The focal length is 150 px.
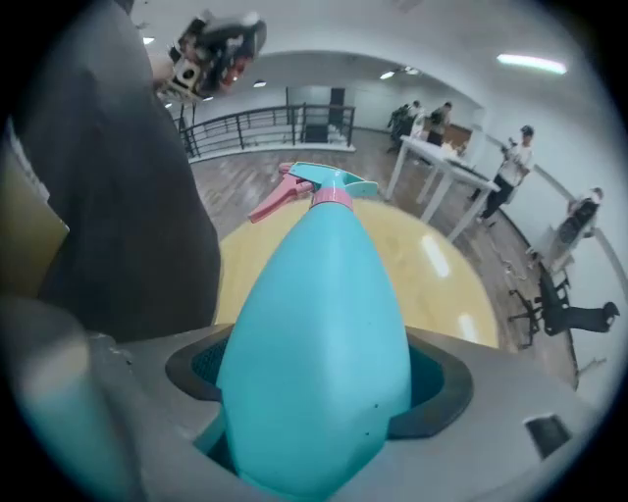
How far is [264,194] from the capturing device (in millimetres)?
1870

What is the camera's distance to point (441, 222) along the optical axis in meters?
1.58

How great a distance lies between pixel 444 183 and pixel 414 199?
1.18 meters

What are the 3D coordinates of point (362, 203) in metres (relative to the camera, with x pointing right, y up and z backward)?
(0.134, 0.127, -0.382)

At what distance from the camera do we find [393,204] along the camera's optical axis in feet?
5.68

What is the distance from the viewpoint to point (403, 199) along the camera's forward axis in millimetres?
1827

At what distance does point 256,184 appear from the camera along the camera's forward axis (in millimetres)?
2044

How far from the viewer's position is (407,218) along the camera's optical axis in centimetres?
35.1

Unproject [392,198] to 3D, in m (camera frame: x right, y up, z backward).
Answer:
(1.082, 0.700, -1.810)

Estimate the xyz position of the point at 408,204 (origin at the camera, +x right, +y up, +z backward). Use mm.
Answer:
(1290, 618, -1756)

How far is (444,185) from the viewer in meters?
0.83

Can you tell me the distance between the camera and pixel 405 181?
7.192 ft

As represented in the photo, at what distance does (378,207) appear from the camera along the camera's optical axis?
0.37m
